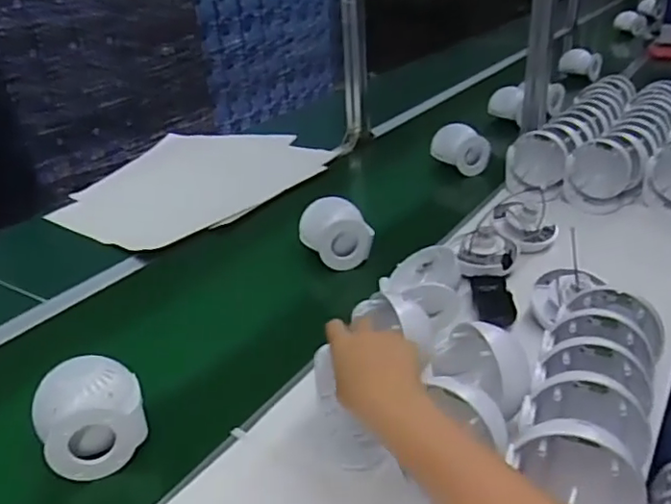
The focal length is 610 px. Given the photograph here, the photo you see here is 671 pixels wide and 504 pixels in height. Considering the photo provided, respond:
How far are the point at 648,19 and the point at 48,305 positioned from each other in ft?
8.172

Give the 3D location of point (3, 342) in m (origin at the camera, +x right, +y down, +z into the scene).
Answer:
(-0.464, 0.127, 0.849)

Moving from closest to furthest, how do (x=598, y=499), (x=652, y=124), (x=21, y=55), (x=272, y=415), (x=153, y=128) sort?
(x=598, y=499) < (x=272, y=415) < (x=652, y=124) < (x=21, y=55) < (x=153, y=128)

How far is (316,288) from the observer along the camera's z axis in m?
1.052

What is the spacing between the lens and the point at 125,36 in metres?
2.380

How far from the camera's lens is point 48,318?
2.961ft

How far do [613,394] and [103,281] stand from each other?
774mm

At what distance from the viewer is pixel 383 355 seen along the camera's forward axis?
1.774 ft

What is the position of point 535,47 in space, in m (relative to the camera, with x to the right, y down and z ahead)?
(0.391, -0.399, 1.186)

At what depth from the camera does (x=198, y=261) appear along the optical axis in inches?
41.74

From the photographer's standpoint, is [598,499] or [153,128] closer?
[598,499]

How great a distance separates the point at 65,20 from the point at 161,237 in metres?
1.377

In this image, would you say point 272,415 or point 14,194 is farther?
point 14,194

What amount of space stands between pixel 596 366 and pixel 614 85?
105.7cm

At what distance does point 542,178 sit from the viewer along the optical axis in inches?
45.57

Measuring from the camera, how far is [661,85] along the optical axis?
1.414 m

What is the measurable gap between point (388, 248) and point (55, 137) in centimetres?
165.4

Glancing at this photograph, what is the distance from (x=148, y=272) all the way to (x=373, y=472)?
1.937ft

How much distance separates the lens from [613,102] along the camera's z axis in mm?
1327

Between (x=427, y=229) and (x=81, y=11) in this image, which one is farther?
(x=81, y=11)

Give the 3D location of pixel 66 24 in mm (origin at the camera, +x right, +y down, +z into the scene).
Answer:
(-966, -818, 2184)

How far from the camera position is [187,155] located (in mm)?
1397

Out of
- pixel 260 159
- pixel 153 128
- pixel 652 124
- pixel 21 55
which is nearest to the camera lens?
pixel 652 124
